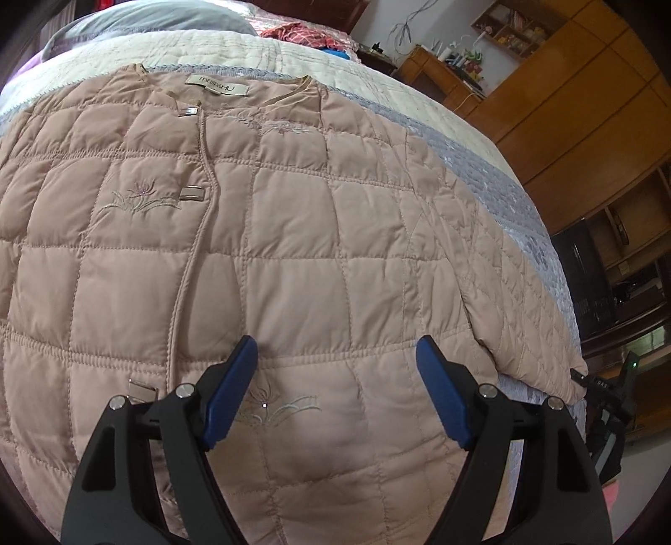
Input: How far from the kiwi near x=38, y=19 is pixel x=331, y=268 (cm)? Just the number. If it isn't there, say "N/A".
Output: N/A
